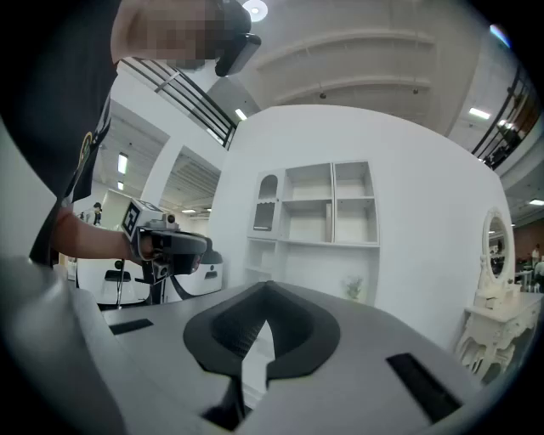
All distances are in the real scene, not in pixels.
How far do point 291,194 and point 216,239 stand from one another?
3.662 feet

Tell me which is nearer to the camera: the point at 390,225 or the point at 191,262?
the point at 191,262

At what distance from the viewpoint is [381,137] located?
39.63 inches

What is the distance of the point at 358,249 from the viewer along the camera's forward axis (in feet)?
2.902

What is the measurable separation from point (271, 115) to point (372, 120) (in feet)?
5.312

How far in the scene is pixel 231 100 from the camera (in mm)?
3042

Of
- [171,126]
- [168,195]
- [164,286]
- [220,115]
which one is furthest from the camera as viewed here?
[168,195]

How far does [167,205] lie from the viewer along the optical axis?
14.695 ft

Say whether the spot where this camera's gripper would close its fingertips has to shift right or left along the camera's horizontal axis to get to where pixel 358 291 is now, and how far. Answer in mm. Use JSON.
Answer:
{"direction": "right", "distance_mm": 604}

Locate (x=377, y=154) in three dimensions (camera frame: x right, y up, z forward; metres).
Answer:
(1.050, 0.629, 0.982)

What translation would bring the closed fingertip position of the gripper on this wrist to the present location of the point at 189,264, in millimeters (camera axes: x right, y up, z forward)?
(-160, -42, 120)

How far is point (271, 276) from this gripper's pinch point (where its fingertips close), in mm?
877

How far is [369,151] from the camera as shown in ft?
3.376

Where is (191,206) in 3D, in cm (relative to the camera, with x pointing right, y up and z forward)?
(-304.1, 44.7, 444.6)

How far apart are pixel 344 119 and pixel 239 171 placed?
1592 millimetres

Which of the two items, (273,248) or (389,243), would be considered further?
(273,248)

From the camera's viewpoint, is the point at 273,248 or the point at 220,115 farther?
the point at 220,115

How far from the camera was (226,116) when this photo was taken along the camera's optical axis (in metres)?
2.174

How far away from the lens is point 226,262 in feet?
4.647

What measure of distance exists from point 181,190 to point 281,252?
12.389ft

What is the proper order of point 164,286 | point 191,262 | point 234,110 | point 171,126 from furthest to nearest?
point 234,110 → point 171,126 → point 164,286 → point 191,262

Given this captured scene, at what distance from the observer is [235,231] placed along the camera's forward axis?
1.482 m

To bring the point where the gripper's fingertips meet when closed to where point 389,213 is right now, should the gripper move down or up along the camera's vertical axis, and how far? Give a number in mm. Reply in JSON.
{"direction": "up", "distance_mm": 85}

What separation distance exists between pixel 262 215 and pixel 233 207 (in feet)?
2.252

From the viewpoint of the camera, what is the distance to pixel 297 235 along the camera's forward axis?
45.87 inches

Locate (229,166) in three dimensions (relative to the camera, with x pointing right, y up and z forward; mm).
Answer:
(-676, 841, 1959)

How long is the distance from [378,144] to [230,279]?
2160 millimetres
